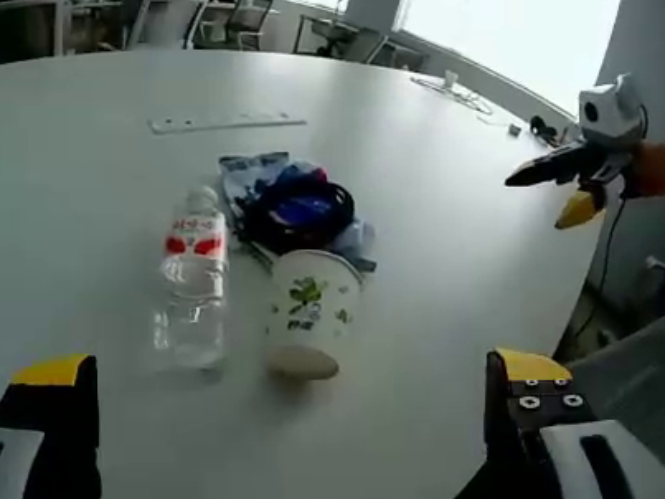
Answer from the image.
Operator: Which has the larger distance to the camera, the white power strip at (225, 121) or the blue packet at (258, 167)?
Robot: Farther: the white power strip
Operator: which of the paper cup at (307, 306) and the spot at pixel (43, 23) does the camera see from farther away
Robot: I think the spot at pixel (43, 23).
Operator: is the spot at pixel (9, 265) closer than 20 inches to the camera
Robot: yes
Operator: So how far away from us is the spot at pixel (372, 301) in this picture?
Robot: I'd estimate 13.6 inches.
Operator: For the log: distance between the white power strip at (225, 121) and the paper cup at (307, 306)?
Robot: Estimated: 17.5 inches.
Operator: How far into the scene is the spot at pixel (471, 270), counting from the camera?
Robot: Estimated at 17.2 inches.
